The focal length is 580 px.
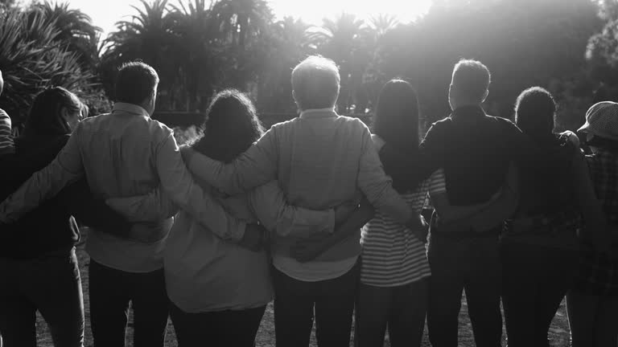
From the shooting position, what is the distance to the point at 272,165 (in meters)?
2.85

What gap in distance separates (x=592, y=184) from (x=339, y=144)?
162 centimetres

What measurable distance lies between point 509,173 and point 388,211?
793 millimetres

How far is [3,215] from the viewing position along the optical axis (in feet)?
9.66

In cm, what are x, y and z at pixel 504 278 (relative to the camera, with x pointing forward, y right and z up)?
(329, 112, -60)

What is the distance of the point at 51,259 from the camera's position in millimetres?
3029

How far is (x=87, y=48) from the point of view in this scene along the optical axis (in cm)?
3791

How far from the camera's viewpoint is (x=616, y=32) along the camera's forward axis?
1711cm

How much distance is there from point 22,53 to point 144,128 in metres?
7.61

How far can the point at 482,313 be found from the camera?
10.3 feet

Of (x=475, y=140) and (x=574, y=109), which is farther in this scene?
(x=574, y=109)

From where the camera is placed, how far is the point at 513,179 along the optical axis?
10.5 ft

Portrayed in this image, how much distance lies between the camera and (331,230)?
283cm

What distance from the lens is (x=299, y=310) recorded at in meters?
2.85

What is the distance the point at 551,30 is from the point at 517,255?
30868 millimetres

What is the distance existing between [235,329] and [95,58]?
39.3 m

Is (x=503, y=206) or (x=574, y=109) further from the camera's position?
(x=574, y=109)

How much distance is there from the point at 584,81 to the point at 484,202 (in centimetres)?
1939

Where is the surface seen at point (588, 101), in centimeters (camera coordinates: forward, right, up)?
(1978, 956, 246)

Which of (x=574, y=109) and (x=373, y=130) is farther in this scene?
(x=574, y=109)

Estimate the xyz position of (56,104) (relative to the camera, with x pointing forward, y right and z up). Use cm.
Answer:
(309, -135, 37)
